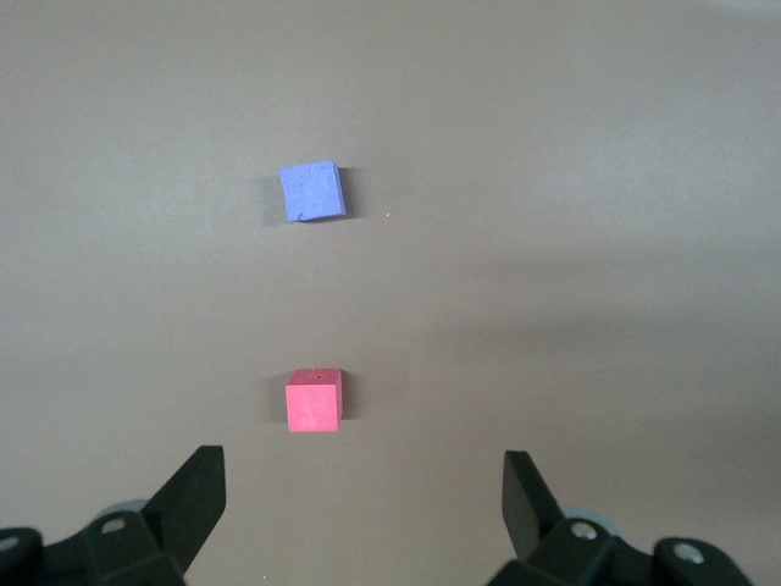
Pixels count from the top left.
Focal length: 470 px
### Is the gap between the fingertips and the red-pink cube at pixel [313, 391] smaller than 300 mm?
No

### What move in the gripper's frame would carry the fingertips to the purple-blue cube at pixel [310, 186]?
Left 83 mm, up 154 mm, forward 372 mm

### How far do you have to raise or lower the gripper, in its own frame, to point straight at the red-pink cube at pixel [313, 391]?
Down 83 mm

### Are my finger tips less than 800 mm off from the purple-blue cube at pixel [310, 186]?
Yes

